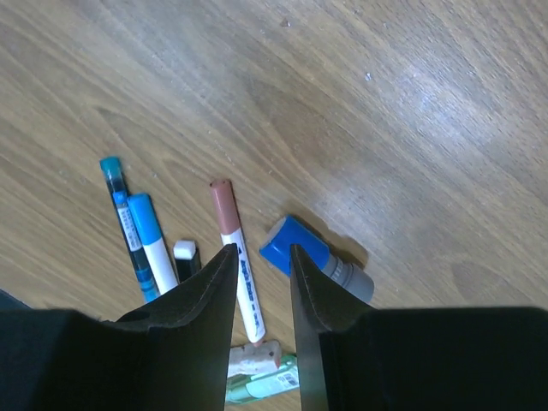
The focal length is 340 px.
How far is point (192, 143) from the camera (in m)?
0.186
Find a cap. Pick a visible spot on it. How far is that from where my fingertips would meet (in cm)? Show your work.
Where the fingertips would meet: pixel (262, 251), depth: about 14.9 cm
Cap: pixel (139, 203), depth: about 20.0 cm
Ahead = object depth - fingertip depth = 20.0 - 14.9 = 5.1 cm
Right of the fingertips: about -7.5 cm
Down from the fingertips: about -2.2 cm
Distance = sqrt(ahead^2 + right^2 + down^2) = sqrt(5.1^2 + (-7.5)^2 + (-2.2)^2) = 9.3 cm
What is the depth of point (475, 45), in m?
0.148
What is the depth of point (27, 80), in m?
0.182
